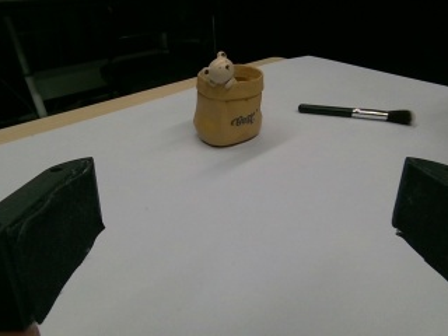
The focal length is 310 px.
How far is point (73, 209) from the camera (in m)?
0.07
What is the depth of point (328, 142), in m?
0.38
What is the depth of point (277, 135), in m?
0.39
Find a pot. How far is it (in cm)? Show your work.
Location: (228, 105)
Opposite edges: (226, 146), (229, 61)
Size in pixels = sqrt((229 - 226)**2 + (146 - 61)**2) = 85 px
Actual size ~ 9.8 cm
Depth = focal length * actual size / size in pixels = 310 * 9.8 / 85 = 35.7 cm
